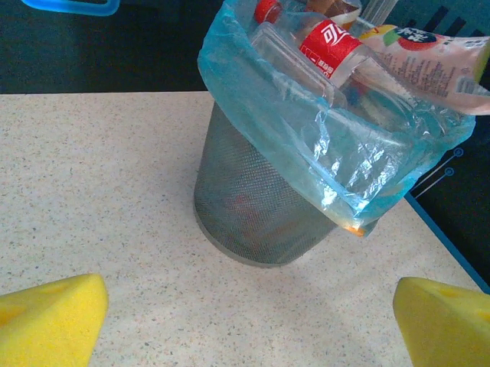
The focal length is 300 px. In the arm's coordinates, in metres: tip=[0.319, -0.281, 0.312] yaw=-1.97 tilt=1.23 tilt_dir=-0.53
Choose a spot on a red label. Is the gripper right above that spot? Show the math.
Red label: pixel (329, 43)
Spot straight below the gripper: below the picture
Error right in the picture ≈ 0.083 m
Error up in the picture ≈ 0.259 m
Picture right, in the arm's axes = (cos(yaw), sin(yaw)) = (cos(-1.97), sin(-1.97)) = (-0.389, -0.921)
Picture up, in the arm's axes = (-sin(yaw), cos(yaw)) = (0.921, -0.389)
Move = error right · picture right + error up · picture up = 0.083 · (-0.389, -0.921) + 0.259 · (0.921, -0.389) = (0.206, -0.177) m
New position = tip + move = (0.319, -0.281) + (0.206, -0.177) = (0.525, -0.458) m
Length of the move = √(0.206² + (-0.177)²) = 0.272 m
Lined up (within 0.02 m)? 0.272 ≥ 0.02, so no
